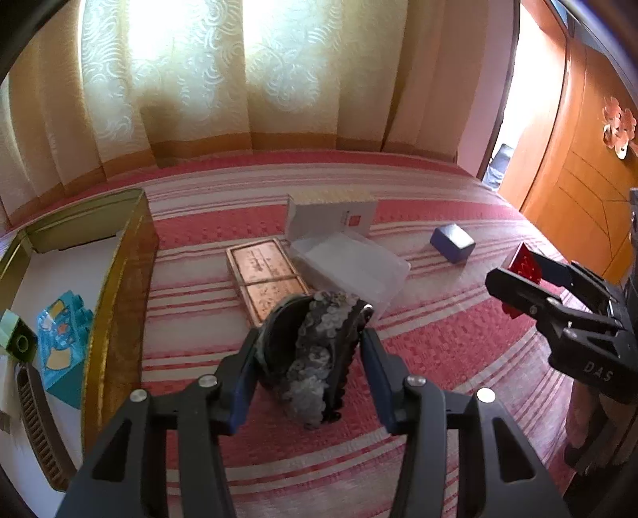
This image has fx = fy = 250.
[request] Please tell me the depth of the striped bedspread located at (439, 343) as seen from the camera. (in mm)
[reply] approx. 154mm
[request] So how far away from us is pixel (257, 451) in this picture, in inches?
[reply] approx. 3.8in
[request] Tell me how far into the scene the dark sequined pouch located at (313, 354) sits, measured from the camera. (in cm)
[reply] approx. 10.4cm
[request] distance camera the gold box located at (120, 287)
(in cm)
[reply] approx. 10.8cm
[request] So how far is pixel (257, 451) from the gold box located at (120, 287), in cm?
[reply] approx. 11.7cm
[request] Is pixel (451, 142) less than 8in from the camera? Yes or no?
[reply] no
